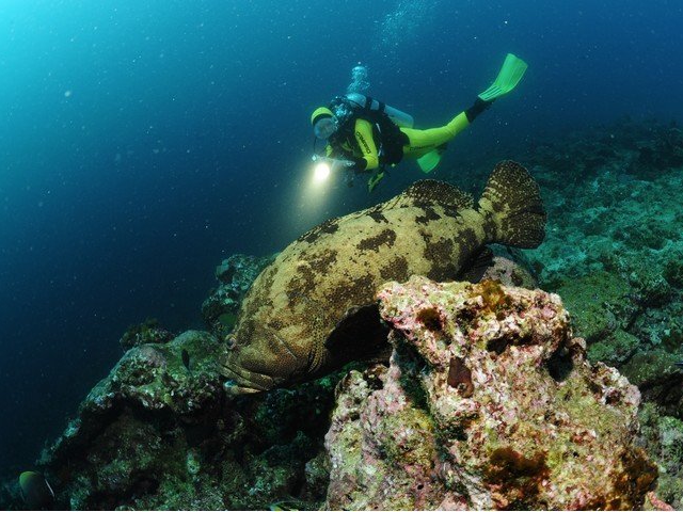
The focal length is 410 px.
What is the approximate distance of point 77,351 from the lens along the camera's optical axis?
25.3 m

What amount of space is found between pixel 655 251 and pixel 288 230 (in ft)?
63.3

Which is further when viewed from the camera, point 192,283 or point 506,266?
point 192,283

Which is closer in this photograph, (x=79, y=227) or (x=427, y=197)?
(x=427, y=197)

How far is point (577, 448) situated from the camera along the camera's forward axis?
6.59 ft

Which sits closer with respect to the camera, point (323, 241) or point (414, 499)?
point (414, 499)

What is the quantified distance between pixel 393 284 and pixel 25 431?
25709 mm

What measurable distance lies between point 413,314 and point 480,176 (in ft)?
49.6

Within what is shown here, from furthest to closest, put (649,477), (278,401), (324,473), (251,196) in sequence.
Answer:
(251,196), (278,401), (324,473), (649,477)

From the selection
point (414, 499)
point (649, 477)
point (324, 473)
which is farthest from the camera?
point (324, 473)

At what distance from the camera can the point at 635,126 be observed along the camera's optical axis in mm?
23900

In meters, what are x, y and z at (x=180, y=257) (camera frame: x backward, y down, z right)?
(-32.33, 0.12, -12.56)

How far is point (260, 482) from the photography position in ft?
17.4

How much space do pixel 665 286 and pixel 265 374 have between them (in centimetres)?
691

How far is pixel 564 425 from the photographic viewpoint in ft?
6.85

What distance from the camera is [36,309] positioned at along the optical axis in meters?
41.7

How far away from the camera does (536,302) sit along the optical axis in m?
2.39

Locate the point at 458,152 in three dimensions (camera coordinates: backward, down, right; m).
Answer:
(-31.02, -7.90, 8.87)

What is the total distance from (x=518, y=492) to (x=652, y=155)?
16.7 metres

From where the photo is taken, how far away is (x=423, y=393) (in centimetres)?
264

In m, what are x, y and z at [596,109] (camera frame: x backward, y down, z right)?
(-52.89, -19.10, 33.12)

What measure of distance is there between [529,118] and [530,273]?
152 ft

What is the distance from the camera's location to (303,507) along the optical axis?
13.7 feet
